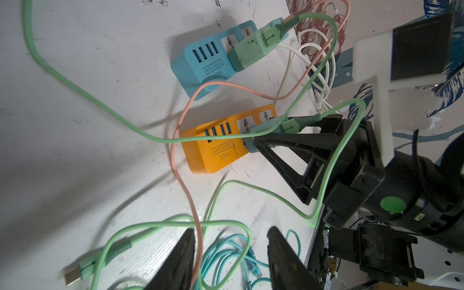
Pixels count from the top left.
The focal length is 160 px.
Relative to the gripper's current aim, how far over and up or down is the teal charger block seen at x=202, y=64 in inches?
Correction is 1.2 inches left and 3.1 inches up.
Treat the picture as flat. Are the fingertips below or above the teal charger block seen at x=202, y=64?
The fingertips appear below the teal charger block seen at x=202, y=64 in the picture.
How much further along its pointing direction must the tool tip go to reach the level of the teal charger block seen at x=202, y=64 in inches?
Close to 5.1 inches.
